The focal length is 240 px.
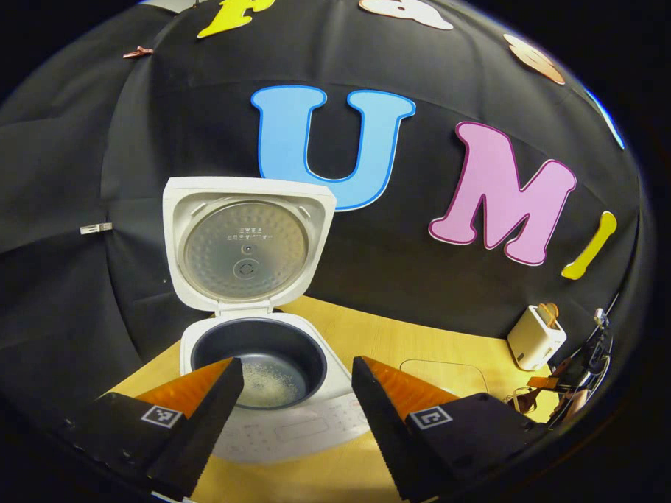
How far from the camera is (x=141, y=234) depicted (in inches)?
21.25

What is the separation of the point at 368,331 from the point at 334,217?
14.54 inches

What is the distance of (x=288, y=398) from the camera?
0.322 metres

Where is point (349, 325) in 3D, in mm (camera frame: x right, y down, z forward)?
(45, 237, 645)

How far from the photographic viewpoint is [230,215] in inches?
10.91

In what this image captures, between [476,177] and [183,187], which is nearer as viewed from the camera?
[183,187]

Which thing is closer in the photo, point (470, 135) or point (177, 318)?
point (470, 135)

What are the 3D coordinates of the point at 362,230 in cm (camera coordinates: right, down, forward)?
(6.3, -5.3, 53.4)

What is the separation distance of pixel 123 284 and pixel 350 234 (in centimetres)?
71.8

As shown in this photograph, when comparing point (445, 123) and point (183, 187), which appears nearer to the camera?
point (183, 187)

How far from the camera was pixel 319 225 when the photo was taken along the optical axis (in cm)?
35.4

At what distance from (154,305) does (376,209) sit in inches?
30.28

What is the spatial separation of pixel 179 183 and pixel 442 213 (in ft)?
1.586

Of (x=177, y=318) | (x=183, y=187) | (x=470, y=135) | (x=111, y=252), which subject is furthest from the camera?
(x=177, y=318)

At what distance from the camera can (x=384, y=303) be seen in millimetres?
665

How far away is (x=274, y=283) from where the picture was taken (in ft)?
1.273

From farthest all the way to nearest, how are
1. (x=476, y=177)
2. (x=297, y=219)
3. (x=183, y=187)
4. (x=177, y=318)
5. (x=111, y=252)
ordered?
(x=177, y=318), (x=111, y=252), (x=476, y=177), (x=297, y=219), (x=183, y=187)

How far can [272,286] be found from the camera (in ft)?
1.273

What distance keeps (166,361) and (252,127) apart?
0.606m

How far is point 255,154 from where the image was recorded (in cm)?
47.0

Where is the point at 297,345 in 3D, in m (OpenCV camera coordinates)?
(-0.061, 0.184, 0.377)

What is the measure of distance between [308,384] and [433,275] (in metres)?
0.414

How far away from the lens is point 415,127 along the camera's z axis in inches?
15.27
